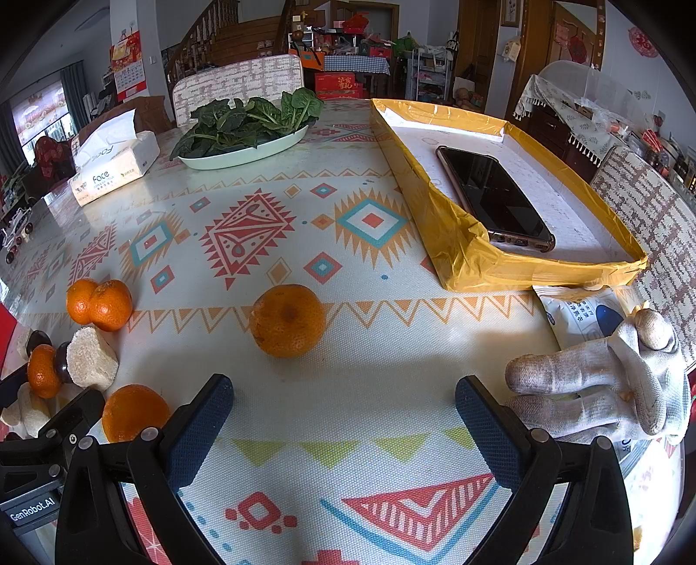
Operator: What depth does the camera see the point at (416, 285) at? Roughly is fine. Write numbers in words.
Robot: Fifteen centimetres.
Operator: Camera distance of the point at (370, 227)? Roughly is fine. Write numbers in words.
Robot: Eighteen centimetres.
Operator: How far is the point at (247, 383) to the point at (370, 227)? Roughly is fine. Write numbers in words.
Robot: Thirteen centimetres.
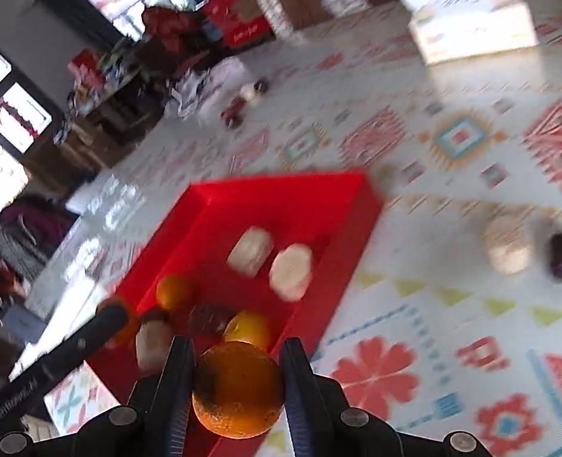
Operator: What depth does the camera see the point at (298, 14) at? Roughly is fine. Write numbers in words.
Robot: Eighty-eight centimetres.
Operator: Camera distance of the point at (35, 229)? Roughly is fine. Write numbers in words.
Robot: One hundred eight centimetres.
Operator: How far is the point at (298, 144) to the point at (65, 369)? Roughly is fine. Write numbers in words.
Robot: Thirty-three centimetres.
